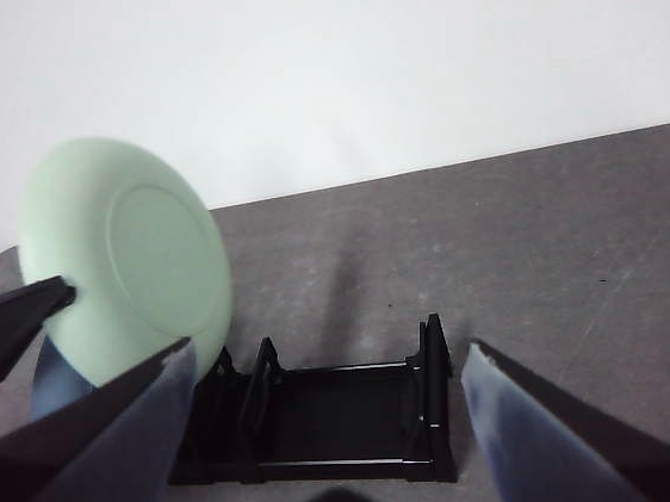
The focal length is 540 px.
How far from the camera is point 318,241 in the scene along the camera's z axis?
771mm

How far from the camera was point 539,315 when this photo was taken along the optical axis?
557mm

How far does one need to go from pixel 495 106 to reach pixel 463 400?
1.481ft

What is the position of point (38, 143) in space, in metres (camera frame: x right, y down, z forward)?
(-0.501, -0.182, 0.910)

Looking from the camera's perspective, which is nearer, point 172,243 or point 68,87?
point 172,243

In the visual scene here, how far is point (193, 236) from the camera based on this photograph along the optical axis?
1.337 ft

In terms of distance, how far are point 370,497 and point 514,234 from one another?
36.2 centimetres

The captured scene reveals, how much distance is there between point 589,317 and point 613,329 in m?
0.03

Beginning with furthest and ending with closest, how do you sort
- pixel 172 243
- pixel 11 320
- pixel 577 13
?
pixel 577 13
pixel 172 243
pixel 11 320

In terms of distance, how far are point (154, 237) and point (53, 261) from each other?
7.6 centimetres

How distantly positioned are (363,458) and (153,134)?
24.80 inches

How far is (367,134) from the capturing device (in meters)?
0.83

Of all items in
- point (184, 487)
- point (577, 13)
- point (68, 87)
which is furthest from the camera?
point (68, 87)

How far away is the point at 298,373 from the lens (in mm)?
564

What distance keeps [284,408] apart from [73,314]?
294 millimetres

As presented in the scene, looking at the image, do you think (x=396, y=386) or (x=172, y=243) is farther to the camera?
(x=396, y=386)

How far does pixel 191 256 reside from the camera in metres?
0.40

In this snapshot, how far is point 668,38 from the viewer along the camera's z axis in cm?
68.9

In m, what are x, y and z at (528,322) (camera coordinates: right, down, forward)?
(0.198, 0.073, 0.554)

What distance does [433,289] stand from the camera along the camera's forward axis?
2.070 ft

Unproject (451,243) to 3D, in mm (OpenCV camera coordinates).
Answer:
(148, -9, 684)

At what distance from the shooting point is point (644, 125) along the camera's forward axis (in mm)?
763

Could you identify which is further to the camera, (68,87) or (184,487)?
(68,87)
